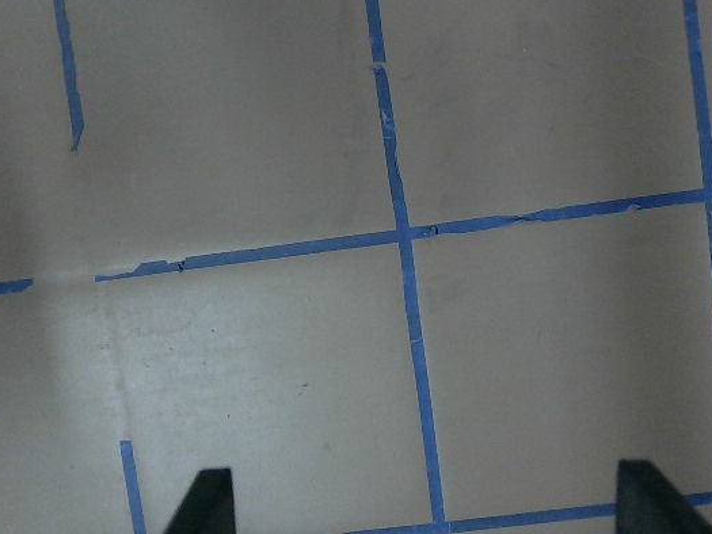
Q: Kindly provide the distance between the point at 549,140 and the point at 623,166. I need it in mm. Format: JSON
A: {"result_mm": 60}
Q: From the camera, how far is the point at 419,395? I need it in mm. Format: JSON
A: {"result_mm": 507}
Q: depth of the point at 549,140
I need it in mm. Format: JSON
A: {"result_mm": 477}
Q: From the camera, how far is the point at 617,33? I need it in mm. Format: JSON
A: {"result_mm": 464}
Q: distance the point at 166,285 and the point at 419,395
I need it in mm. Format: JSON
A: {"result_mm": 221}
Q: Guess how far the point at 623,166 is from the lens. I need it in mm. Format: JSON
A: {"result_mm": 476}
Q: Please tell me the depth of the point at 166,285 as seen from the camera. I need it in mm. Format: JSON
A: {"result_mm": 509}
